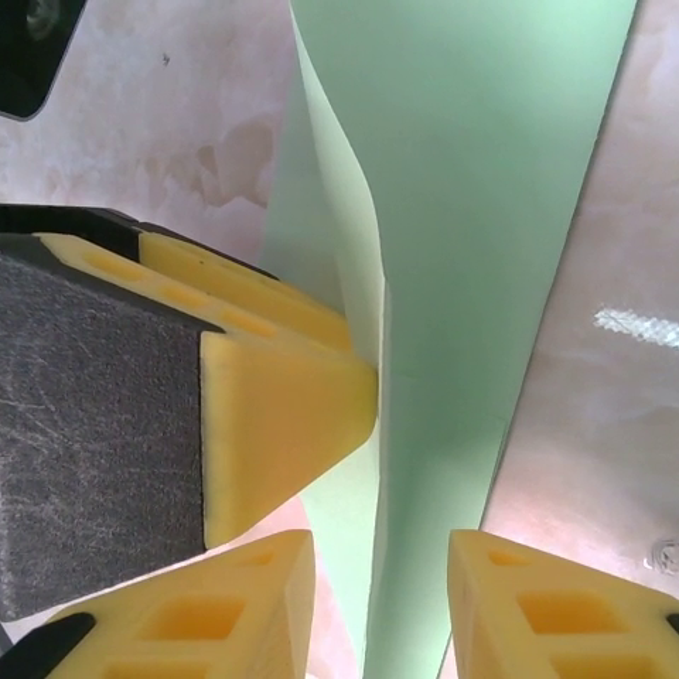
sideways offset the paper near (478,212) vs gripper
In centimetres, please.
right by 2cm
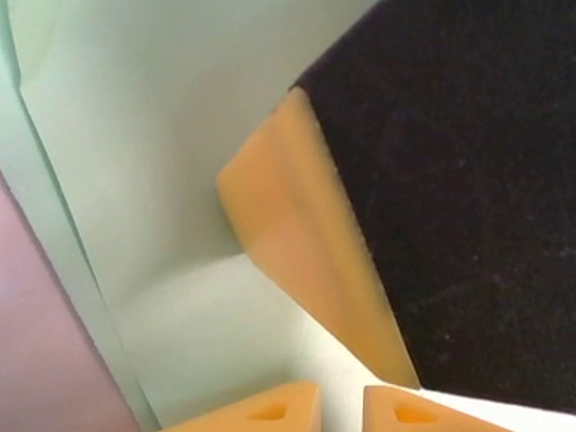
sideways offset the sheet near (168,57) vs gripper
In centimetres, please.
left by 3cm
